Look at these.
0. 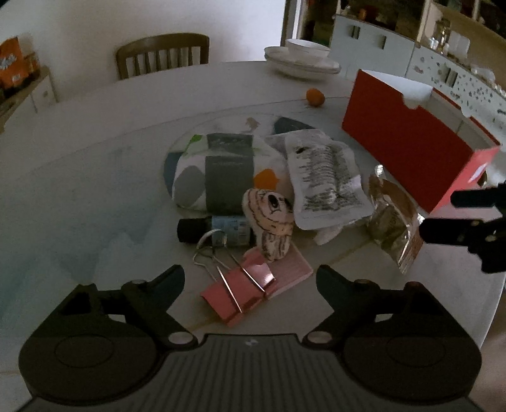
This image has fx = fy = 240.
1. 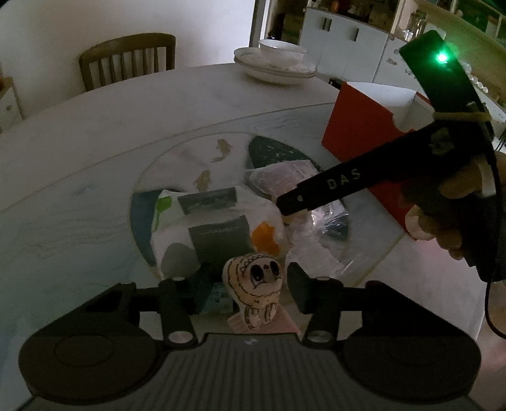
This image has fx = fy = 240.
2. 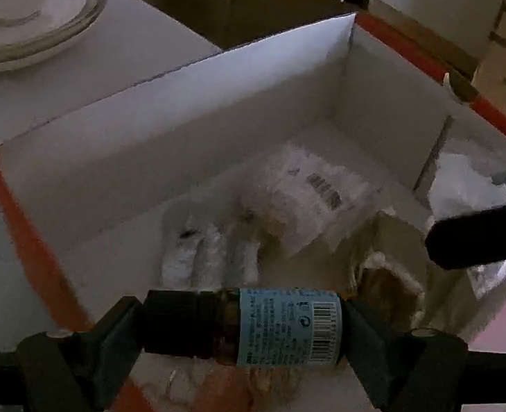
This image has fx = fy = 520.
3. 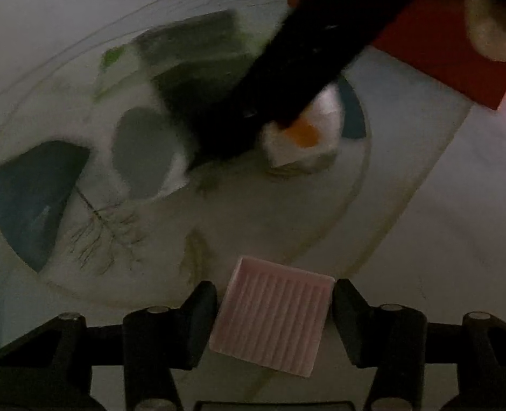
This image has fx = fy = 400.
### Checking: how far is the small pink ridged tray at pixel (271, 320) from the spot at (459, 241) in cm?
10.7cm

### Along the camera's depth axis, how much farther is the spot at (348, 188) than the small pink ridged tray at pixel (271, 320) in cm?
5.3cm

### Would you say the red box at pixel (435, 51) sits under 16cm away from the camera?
nope

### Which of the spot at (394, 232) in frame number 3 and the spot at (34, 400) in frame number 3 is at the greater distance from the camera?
the spot at (394, 232) in frame number 3

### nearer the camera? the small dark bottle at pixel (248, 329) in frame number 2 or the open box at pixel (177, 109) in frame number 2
the small dark bottle

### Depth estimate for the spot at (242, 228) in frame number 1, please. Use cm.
17.8cm

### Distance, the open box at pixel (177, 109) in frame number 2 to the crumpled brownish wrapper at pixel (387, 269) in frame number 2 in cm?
15.7cm

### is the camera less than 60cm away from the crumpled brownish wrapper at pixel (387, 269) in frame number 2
yep

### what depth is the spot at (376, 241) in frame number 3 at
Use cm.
18.9cm

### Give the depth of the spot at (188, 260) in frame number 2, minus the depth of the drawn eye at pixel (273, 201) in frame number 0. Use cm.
14.1cm

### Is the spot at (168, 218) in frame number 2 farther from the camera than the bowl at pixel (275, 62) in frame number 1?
nope

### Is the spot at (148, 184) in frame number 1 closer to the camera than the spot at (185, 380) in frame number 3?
nope

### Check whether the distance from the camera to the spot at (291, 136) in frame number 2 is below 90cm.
yep

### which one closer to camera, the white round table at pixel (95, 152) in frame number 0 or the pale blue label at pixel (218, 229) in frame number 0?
the pale blue label

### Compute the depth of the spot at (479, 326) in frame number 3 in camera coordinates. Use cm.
8.3cm

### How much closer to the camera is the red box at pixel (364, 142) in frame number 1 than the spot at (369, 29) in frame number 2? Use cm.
8.6cm

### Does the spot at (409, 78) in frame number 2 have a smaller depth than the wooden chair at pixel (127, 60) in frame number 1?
yep

